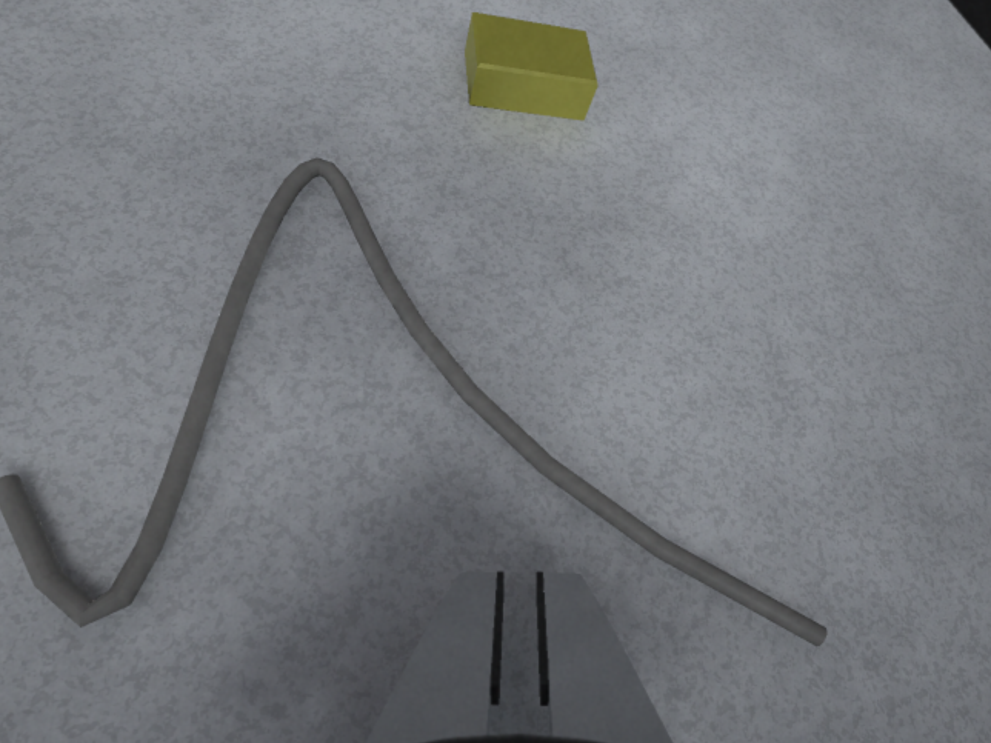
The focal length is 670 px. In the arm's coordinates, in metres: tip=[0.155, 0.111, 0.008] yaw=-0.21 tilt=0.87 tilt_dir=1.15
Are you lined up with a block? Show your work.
Block: pixel (528, 66)
Where the gripper would land if lowered straight down: (509, 589)
Error right in the image ~ 0.000 m
Error up in the image ~ 0.151 m
Image right, in the arm's axes = (cos(yaw), sin(yaw)) = (cos(-0.21), sin(-0.21)) = (0.978, -0.208)
Image up, in the arm's axes = (-sin(yaw), cos(yaw)) = (0.208, 0.978)
Move = error right * image right + error up * image up = 0.000 * (0.978, -0.208) + 0.151 * (0.208, 0.978) = (0.031, 0.148) m
Goal = tip + move = (0.155, 0.111) + (0.031, 0.148) = (0.186, 0.259) m
Length of the move = sqrt(0.031**2 + 0.148**2) = 0.151 m
Lined up (within 0.02 m)? 0.151 >= 0.02, so no
